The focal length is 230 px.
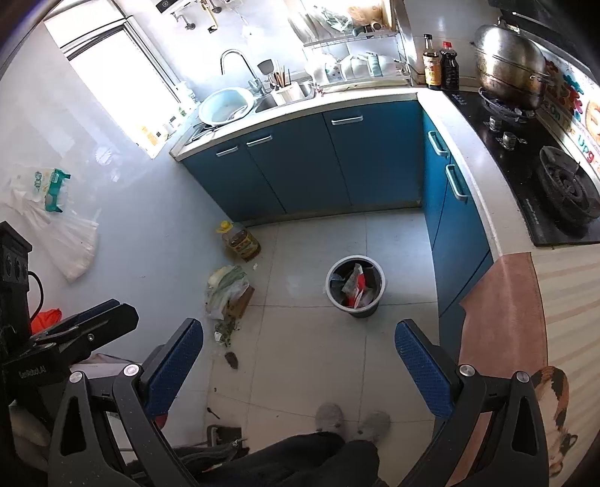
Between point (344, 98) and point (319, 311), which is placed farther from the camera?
point (319, 311)

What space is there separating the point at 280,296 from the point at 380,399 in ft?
2.559

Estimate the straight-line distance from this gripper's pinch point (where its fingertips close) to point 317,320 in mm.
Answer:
1098

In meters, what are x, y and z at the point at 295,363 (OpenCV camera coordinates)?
(-0.014, 0.560, 1.102)

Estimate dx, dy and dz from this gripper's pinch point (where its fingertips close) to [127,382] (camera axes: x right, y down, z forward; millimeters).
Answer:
(-64, 11, -70)

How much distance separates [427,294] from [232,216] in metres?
1.298

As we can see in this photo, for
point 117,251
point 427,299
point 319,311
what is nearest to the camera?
point 117,251

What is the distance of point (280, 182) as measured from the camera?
122.4 cm

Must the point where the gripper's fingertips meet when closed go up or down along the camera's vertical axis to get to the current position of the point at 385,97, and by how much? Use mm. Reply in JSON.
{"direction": "up", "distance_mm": 635}

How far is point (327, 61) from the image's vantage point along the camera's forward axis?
703mm

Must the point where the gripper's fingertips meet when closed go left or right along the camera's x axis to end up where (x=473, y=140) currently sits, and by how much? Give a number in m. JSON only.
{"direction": "right", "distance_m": 0.486}

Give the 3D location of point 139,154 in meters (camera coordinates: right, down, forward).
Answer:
(-0.771, -0.479, 0.872)

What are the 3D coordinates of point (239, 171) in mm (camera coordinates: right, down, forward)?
(-315, -440, 1172)

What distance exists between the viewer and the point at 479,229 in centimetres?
42.2

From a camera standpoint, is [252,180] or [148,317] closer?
[148,317]

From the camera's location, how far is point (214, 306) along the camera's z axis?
4.017ft

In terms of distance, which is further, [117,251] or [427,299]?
[427,299]

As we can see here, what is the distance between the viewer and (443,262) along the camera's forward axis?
0.803m

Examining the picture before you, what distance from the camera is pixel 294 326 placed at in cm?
120.4

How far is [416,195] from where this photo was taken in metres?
1.142

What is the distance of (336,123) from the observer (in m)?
0.854

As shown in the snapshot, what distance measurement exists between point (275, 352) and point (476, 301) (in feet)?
3.334

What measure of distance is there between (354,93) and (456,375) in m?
1.002

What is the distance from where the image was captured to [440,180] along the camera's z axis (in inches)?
27.71

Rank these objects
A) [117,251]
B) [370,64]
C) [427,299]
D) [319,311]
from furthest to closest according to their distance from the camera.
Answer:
[319,311] > [427,299] > [117,251] > [370,64]

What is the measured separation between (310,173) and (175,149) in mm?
766

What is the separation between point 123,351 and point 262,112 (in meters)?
1.254
